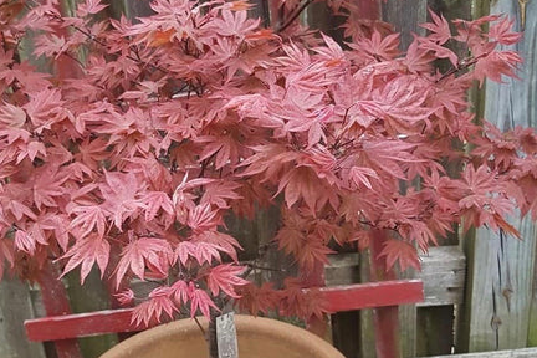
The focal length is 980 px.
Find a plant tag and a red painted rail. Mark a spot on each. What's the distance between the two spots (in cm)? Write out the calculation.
Plant tag: pixel (226, 344), depth: about 130.0 cm
Red painted rail: pixel (333, 302), depth: about 156.7 cm
Difference across the image: about 17.7 cm
Depth difference = 156.7 - 130.0 = 26.7 cm
Total distance = sqrt(difference across the image^2 + depth difference^2) = sqrt(17.7^2 + 26.7^2) = 32.0 cm
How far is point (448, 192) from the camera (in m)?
1.28
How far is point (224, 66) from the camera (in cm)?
108.8
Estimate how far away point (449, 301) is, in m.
1.68
